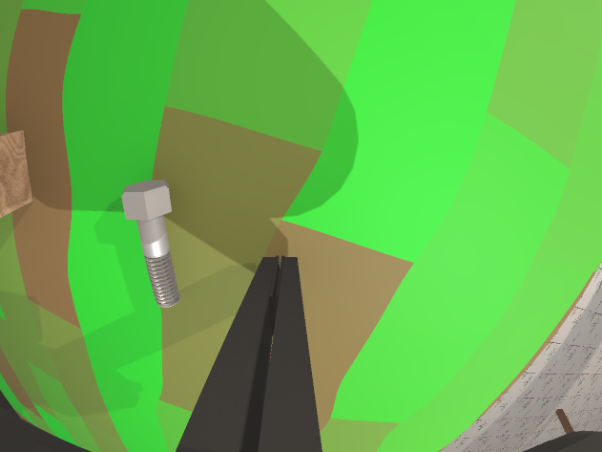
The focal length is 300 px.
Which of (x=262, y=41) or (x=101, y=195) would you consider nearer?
(x=262, y=41)

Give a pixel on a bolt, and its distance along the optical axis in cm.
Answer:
(154, 235), 11.0 cm

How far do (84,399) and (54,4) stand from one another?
0.315 meters

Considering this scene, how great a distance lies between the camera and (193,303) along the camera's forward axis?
0.139 metres

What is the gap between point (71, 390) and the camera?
0.205 m

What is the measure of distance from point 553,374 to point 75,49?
1975mm

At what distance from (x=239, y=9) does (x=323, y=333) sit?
14.3cm

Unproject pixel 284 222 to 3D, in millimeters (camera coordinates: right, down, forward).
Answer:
(-6, -1, 119)

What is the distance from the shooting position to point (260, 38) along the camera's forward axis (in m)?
0.092

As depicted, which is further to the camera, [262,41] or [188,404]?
[188,404]

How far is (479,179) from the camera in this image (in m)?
0.105

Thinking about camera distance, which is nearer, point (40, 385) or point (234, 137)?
point (234, 137)

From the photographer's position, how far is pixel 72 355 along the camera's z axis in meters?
0.177

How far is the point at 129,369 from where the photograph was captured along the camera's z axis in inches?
6.72

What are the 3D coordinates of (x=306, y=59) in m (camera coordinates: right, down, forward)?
(0.002, -0.057, 0.094)

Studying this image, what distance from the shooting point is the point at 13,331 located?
0.183m

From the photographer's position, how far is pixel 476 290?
0.125 metres

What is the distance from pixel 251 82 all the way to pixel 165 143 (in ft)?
0.137
